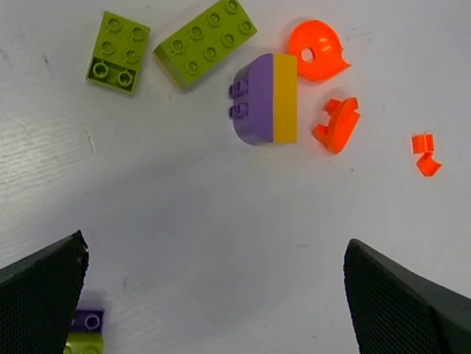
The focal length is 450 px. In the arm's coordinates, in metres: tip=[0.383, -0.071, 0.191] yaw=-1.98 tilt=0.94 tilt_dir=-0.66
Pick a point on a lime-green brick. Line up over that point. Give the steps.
Lime-green brick: at (210, 38)
Going straight down, the gripper lands at: (139, 219)
Error right in the image ≈ 0.038 m
Error up in the image ≈ 0.120 m
Image right, in the arm's axes = (cos(yaw), sin(yaw)) = (cos(-1.98), sin(-1.98)) = (-0.398, -0.917)
Image up, in the arm's axes = (-sin(yaw), cos(yaw)) = (0.917, -0.398)
Move = error right · image right + error up · image up = 0.038 · (-0.398, -0.917) + 0.120 · (0.917, -0.398) = (0.095, -0.083) m
Goal = tip + move = (0.383, -0.071) + (0.095, -0.083) = (0.478, -0.154) m
Distance to move = √(0.095² + (-0.083)²) = 0.126 m
Already lined up (within 0.02 m)? 0.126 ≥ 0.02, so no
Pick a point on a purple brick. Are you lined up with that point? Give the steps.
Purple brick: at (250, 113)
Going straight down, the gripper lands at: (139, 219)
Error right in the image ≈ 0.072 m
Error up in the image ≈ 0.075 m
Image right, in the arm's axes = (cos(yaw), sin(yaw)) = (cos(-1.98), sin(-1.98)) = (-0.398, -0.917)
Image up, in the arm's axes = (-sin(yaw), cos(yaw)) = (0.917, -0.398)
Move = error right · image right + error up · image up = 0.072 · (-0.398, -0.917) + 0.075 · (0.917, -0.398) = (0.040, -0.096) m
Goal = tip + move = (0.383, -0.071) + (0.040, -0.096) = (0.423, -0.167) m
Distance to move = √(0.040² + (-0.096)²) = 0.104 m
Lined up (within 0.02 m)? 0.104 ≥ 0.02, so no
